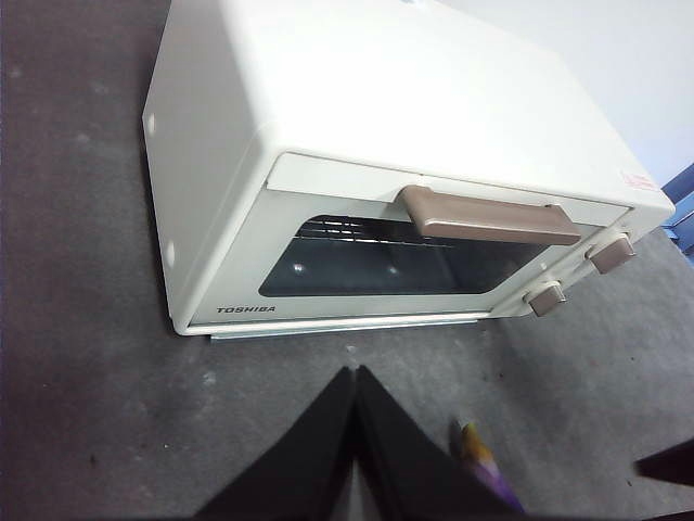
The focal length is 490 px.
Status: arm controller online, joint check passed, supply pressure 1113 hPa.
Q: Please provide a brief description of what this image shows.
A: A white Toshiba toaster oven with a brown handle and two knobs sits on a dark grey surface, with a yellow and purple object lying in front of it.
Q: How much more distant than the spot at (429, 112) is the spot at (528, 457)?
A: 16.3 cm
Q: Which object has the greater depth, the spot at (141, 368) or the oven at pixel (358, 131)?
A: The spot at (141, 368)
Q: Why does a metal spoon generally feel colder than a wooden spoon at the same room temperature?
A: Metal conducts heat away from the hand more quickly than wood does.
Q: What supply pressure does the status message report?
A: 1113 hPa
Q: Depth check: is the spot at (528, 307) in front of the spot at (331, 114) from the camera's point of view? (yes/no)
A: No
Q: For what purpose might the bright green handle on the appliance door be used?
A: The handle is brown, not green; it opens the door.
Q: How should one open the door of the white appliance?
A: Grip the handle and pull gently.
